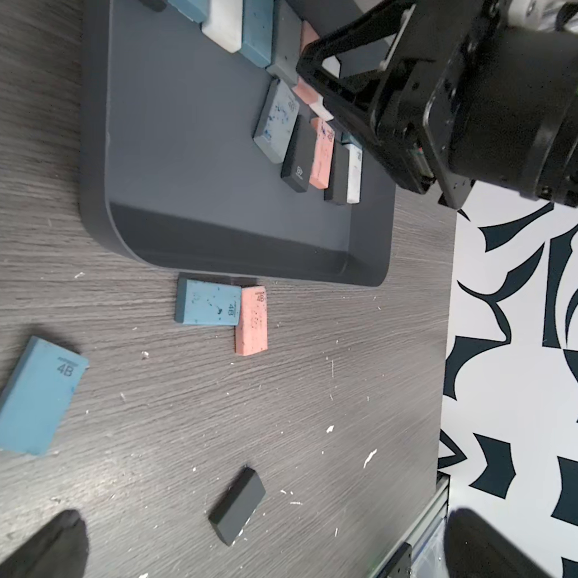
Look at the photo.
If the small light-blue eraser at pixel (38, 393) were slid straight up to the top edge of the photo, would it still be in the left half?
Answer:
Yes
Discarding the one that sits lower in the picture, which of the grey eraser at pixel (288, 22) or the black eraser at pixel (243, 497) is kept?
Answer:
The grey eraser
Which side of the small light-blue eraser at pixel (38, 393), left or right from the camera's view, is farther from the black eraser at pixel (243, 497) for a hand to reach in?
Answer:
Left
